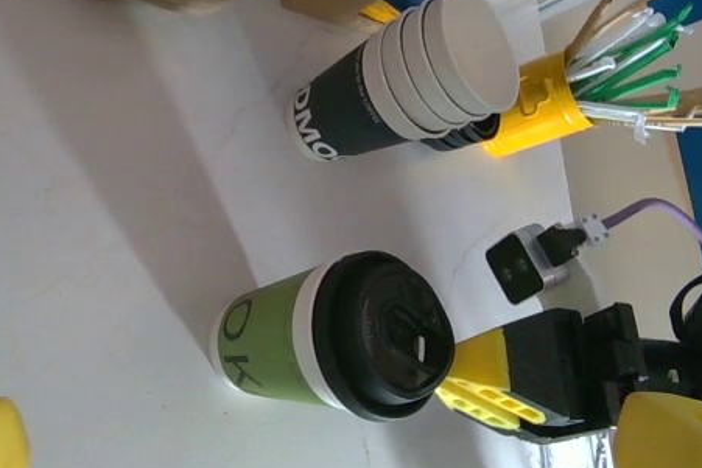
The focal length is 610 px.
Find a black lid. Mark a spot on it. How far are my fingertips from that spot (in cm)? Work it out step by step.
Where the fingertips would meet: pixel (319, 427), depth ≈ 9.4 cm
Black lid: pixel (383, 336), depth ≈ 30.6 cm
Forward = object depth − fingertip depth = 30.6 − 9.4 = 21.2 cm
Right of the fingertips ≈ 3.6 cm
Down from the fingertips ≈ 3.4 cm
Straight-line distance = √(forward² + right² + down²) = √(21.2² + 3.6² + 3.4²) = 21.8 cm
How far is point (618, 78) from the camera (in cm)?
63.6
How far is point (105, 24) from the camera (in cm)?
39.1
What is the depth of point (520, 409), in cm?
32.9
